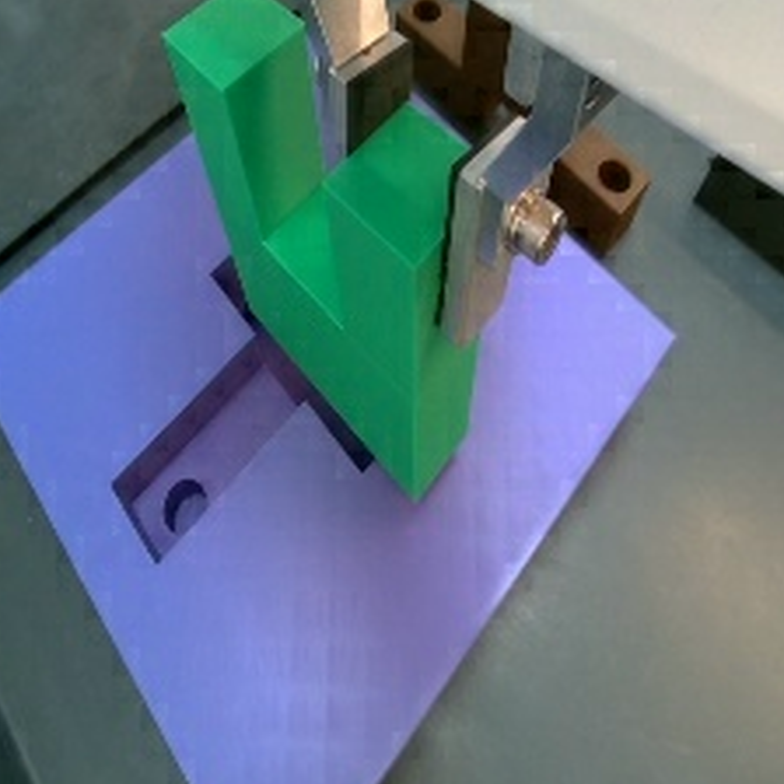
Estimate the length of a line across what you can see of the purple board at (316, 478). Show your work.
Actual size ≈ 23.7 cm
Edges: (21, 281), (499, 600)
Apparent size = √((499 − 21)² + (600 − 281)²) = 575 px
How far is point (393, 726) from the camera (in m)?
0.185
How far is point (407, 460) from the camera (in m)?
0.184
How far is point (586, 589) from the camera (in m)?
0.254
